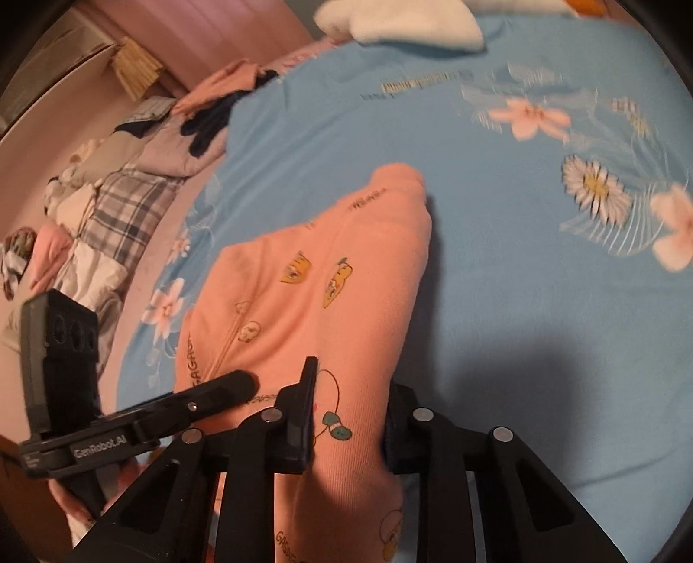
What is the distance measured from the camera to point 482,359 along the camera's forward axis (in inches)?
4.62

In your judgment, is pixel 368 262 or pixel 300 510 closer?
pixel 300 510

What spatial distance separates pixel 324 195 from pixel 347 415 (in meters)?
0.230

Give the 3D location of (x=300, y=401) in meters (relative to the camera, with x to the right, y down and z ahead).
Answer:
(-0.015, 0.035, 0.085)

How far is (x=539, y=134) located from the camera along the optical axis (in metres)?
0.160

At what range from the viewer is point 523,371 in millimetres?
104

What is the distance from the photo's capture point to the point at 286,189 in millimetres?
307

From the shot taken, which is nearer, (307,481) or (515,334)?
(307,481)

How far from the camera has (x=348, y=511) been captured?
6.2 centimetres

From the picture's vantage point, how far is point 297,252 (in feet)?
0.609

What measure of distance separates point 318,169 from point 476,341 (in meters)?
0.261

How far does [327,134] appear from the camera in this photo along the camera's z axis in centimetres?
32.6

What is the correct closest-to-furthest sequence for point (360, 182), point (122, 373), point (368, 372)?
point (368, 372)
point (360, 182)
point (122, 373)

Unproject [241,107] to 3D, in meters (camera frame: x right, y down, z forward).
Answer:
(-0.263, -0.480, 0.510)

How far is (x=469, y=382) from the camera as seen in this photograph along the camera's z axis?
116 millimetres

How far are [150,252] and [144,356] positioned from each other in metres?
0.426

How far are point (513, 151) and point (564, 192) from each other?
0.208 feet

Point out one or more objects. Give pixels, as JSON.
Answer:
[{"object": "white plush toy", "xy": [402, 21]}]
